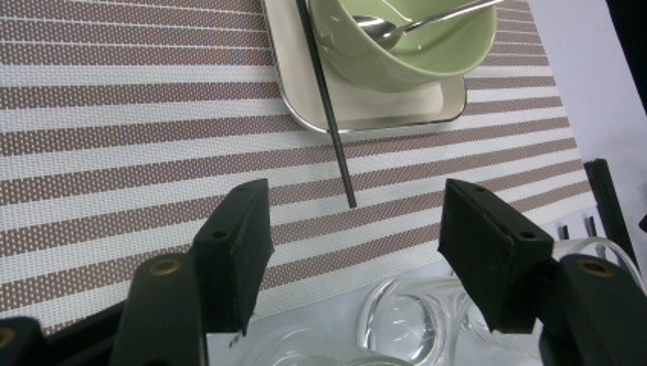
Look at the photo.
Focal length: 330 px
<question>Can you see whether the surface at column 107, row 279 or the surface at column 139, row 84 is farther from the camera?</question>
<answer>The surface at column 139, row 84.</answer>
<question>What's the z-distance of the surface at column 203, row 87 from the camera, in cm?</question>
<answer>Approx. 19.3 centimetres.</answer>
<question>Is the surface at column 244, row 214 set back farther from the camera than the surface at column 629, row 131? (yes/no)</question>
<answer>No.</answer>
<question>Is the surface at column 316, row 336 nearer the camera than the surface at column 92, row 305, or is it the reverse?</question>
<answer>The surface at column 92, row 305.</answer>
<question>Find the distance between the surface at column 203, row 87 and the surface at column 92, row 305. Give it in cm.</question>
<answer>Approx. 12.6 centimetres.</answer>
